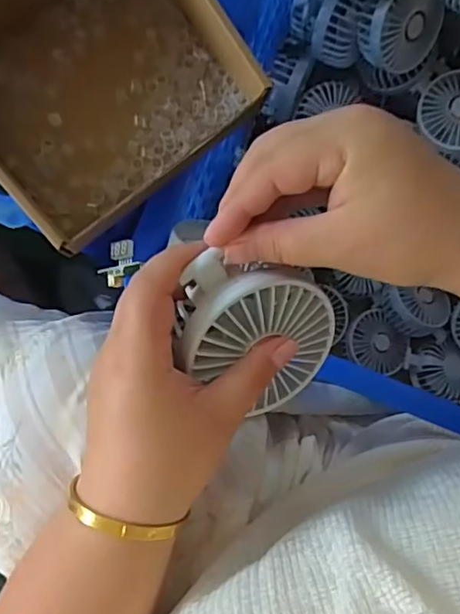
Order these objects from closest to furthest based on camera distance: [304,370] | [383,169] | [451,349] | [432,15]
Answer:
[383,169] → [304,370] → [432,15] → [451,349]

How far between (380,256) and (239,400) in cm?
9.6

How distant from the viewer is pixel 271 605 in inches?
10.08

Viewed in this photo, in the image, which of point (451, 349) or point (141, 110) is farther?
point (451, 349)

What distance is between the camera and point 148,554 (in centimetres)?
27.9

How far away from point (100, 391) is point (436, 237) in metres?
0.167

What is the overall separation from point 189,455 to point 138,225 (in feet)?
0.597

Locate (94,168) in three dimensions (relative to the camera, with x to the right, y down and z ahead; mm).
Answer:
(-87, -88, 396)

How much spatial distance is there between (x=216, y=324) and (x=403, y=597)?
0.148m

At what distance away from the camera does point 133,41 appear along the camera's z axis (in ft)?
1.291

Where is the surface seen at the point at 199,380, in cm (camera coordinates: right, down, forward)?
(-1.5, 3.7, 29.4)

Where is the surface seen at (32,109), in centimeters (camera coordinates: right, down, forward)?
(-12.4, -12.2, 39.2)

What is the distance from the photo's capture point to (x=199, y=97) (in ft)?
1.317

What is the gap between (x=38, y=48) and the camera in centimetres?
38.7

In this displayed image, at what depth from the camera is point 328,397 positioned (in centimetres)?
46.8

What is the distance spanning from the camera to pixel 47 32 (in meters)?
0.387

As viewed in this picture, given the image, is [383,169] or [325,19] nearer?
[383,169]

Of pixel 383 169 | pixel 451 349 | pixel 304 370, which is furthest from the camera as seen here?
pixel 451 349

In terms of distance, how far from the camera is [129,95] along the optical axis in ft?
1.308

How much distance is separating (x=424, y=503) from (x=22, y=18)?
0.359m

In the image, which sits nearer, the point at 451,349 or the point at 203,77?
the point at 203,77

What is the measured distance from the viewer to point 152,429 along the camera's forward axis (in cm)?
27.1

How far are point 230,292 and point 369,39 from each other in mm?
406
